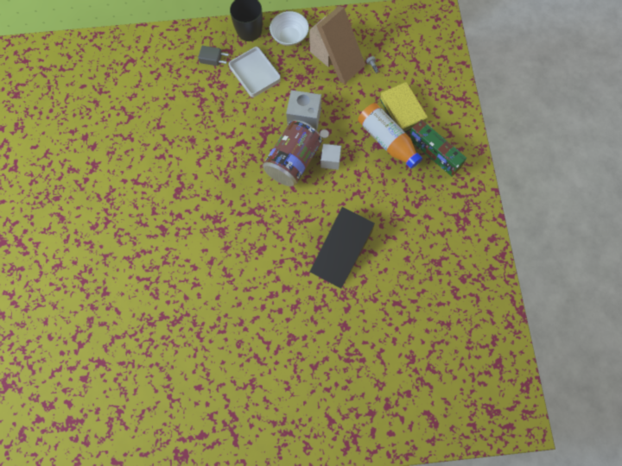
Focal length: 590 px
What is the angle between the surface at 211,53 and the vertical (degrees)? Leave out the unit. 90
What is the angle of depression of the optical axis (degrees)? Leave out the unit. 72
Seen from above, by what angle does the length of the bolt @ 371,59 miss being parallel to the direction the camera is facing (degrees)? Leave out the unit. 21
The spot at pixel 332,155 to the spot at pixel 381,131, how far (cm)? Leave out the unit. 10.8
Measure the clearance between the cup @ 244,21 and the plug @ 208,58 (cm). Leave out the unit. 4.8
